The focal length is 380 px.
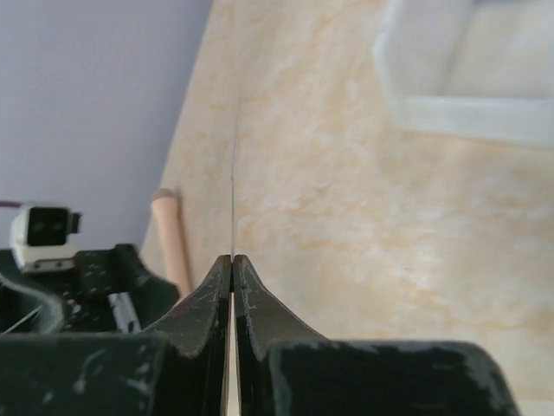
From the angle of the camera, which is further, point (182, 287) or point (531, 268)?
point (182, 287)

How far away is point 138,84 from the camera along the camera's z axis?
2.466 ft

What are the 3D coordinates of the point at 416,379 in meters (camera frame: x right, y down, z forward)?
(0.012, 0.014, 0.032)

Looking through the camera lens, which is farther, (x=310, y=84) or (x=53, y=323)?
(x=310, y=84)

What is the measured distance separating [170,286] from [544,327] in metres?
0.260

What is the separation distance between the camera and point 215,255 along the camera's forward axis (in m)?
0.543

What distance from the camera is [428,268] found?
0.296 meters

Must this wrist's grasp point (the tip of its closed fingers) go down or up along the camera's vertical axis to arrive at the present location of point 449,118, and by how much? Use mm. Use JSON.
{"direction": "up", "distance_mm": 82}

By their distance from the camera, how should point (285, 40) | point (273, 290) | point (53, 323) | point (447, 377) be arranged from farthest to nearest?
point (285, 40) > point (273, 290) > point (53, 323) > point (447, 377)

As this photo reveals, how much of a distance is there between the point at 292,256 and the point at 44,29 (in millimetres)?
617

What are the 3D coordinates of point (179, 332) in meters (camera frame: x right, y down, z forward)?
(-0.020, 0.025, 0.074)

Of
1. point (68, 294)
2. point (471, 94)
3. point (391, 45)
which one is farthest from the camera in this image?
point (68, 294)

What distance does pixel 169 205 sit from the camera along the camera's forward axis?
643 millimetres

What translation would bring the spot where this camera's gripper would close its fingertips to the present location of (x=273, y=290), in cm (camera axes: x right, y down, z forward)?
(1.2, 7.3, 28.1)

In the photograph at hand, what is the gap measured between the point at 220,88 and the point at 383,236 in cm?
42.0

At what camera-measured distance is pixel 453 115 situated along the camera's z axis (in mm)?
261

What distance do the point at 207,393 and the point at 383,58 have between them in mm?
272

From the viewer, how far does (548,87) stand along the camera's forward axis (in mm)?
257

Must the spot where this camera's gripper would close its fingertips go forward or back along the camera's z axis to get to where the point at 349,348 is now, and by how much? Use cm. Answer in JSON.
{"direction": "back", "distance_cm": 11.4}

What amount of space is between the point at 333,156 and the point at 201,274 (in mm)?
285

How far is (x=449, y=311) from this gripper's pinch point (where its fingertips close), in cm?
19.8

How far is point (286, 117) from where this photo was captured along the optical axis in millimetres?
471

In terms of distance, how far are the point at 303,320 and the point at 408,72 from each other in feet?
0.807

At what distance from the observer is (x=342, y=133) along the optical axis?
39.2 cm

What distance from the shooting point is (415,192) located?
1.036 feet

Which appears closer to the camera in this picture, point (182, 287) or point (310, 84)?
point (310, 84)

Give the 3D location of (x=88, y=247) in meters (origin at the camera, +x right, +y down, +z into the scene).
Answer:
(-0.408, 0.085, 0.775)
